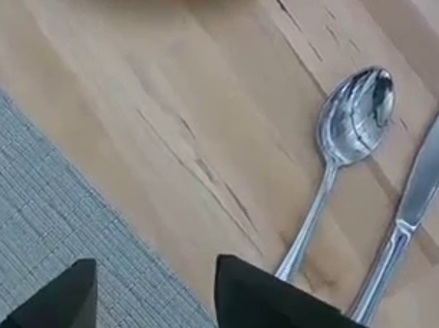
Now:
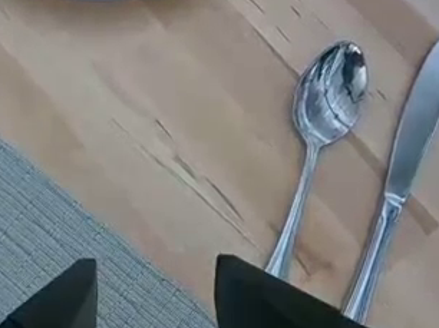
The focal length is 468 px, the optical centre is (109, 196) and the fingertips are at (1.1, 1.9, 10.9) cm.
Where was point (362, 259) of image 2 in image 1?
[367, 282]
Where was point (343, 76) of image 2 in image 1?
[372, 100]
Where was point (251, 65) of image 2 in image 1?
[281, 78]
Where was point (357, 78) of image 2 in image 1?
[385, 103]
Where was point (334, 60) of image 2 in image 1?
[365, 83]
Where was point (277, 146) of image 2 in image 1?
[297, 160]
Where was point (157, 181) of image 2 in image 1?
[175, 178]
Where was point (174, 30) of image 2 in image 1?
[211, 34]
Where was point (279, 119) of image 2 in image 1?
[301, 134]
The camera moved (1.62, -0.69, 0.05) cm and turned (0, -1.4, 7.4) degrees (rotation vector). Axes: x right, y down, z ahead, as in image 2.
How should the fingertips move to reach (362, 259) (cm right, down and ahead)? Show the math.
Same point in image 1: (367, 282)
Lens distortion: small
Corrected for the turn = (367, 282) rotated by (0, 1.4, -7.4) degrees = (391, 248)
Disparity in x = 391 - 362 = 29 px
Pixels from centre = 391 - 109 = 282 px
Depth = (focal length × move right - pixels from centre × move ahead) / disparity = (468 × 1.62 - 282 × 0.05) / 29 = (758.16 - 14.1) / 29 = 744.06 / 29 = 25.7 cm
Right of the camera ≈ 14.1 cm
Down from the camera ≈ 3.5 cm
Offset = (right, down, depth) - fingertips = (14.1, 3.5, 25.7) - (1.1, 1.9, 10.9) = (13.0, 1.6, 14.8) cm
Is that point where the fingertips would close? no
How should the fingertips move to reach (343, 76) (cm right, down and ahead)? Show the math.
Same point in image 1: (372, 100)
Lens distortion: small
Corrected for the turn = (372, 100) rotated by (0, 1.4, -7.4) degrees = (372, 64)
Disparity in x = 372 - 343 = 29 px
Pixels from centre = 372 - 109 = 263 px
Depth = (focal length × move right - pixels from centre × move ahead) / disparity = (468 × 1.62 - 263 × 0.05) / 29 = (758.16 - 13.15) / 29 = 745.01 / 29 = 25.7 cm
Right of the camera ≈ 13.0 cm
Down from the camera ≈ -6.6 cm
Offset = (right, down, depth) - fingertips = (13.0, -6.6, 25.7) - (1.1, 1.9, 10.9) = (11.9, -8.5, 14.8) cm
Is that point where the fingertips would close? no
